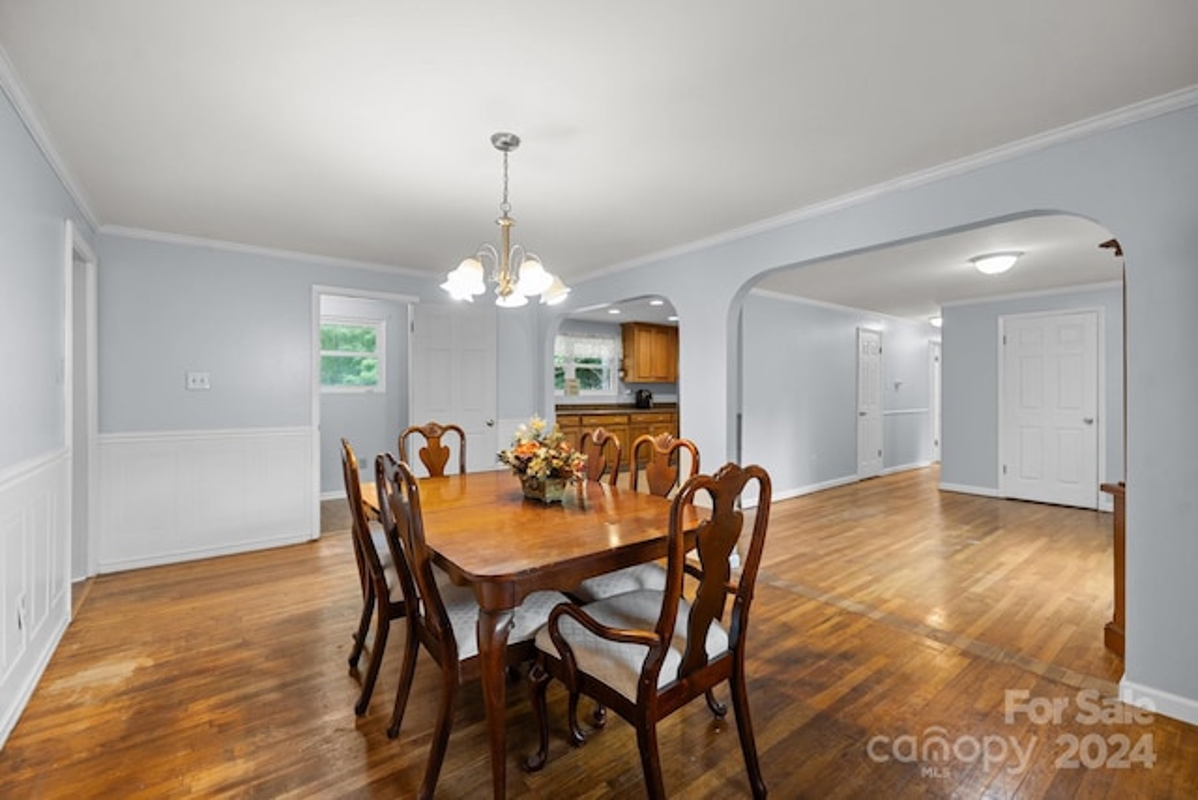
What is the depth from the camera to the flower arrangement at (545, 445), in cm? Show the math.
Edges: (497, 455), (581, 455)
Actual size across the line of sight: about 36.4 cm
Size in the image = 581 - 497 = 84 px
Focal length: about 550 px
Distance = focal length * actual size / size in the image = 550 * 36.4 / 84 = 238.3 cm
